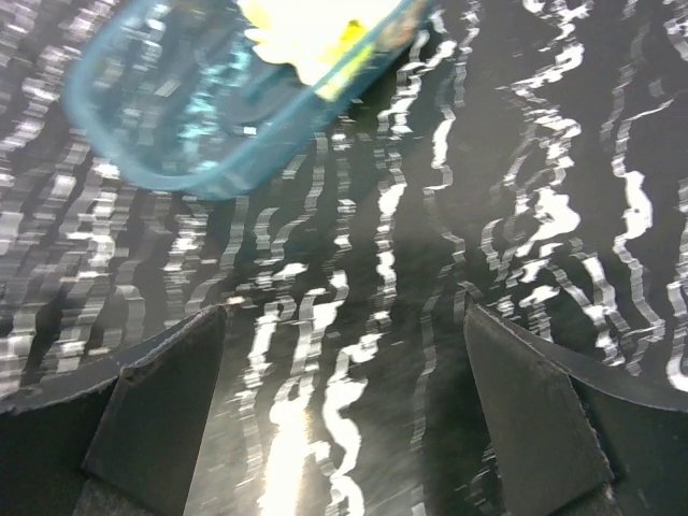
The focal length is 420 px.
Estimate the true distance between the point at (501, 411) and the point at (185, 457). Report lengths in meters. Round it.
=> ~0.09 m.
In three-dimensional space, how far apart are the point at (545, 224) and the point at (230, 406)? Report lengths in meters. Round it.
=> ~0.28 m.
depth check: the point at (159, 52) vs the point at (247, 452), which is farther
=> The point at (159, 52).
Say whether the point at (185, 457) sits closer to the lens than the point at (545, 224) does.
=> Yes.
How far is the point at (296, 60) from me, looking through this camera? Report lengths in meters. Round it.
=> ~0.41 m.
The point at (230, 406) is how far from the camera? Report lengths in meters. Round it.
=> ~0.32 m.
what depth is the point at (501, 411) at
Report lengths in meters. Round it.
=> ~0.12 m.
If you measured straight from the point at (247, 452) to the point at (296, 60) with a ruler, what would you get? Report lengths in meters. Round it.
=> ~0.35 m.
